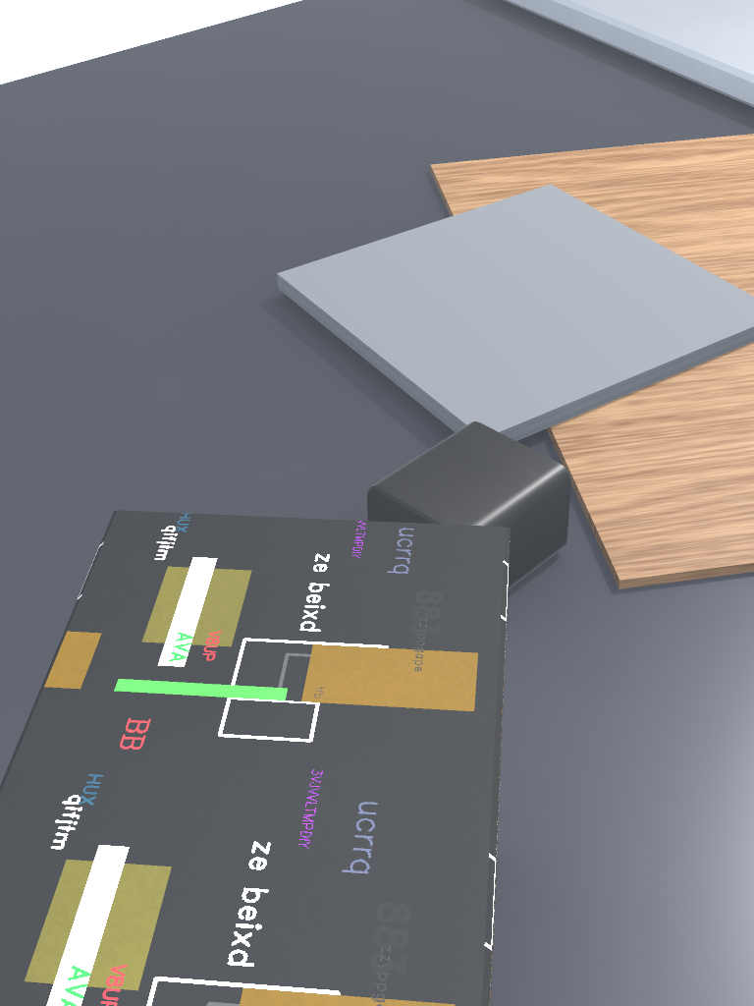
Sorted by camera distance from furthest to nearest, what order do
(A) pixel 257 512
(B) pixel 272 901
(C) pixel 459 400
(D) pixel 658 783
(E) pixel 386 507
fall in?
(C) pixel 459 400, (A) pixel 257 512, (E) pixel 386 507, (D) pixel 658 783, (B) pixel 272 901

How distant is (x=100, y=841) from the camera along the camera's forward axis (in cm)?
15.8

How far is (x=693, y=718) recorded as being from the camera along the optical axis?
0.28m

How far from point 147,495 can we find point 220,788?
0.18 meters

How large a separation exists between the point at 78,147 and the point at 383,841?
1.354 feet

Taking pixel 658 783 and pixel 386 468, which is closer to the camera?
pixel 658 783

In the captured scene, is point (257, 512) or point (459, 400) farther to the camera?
point (459, 400)

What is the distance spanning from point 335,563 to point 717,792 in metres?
0.11

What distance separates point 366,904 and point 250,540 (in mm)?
67

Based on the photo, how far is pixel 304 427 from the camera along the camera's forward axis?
361 mm

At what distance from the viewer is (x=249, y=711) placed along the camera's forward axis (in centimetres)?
17.4

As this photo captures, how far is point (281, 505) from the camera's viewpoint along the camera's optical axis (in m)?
0.34

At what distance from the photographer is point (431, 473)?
11.89 inches

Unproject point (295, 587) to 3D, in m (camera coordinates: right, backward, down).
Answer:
(-0.012, -0.193, 0.012)

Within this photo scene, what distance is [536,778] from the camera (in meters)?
0.26

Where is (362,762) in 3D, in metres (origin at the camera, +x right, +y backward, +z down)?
(-0.002, -0.167, 0.032)

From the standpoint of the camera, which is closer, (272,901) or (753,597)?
(272,901)

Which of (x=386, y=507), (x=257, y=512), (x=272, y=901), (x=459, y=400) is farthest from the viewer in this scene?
(x=459, y=400)

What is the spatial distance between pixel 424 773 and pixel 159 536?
61 millimetres

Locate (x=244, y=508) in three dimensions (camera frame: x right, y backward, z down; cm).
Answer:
(-3.3, -33.4, 0.1)

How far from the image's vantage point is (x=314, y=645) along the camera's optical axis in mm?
183

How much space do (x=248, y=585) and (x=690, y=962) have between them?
0.347 feet

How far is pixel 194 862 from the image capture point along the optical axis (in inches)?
6.13
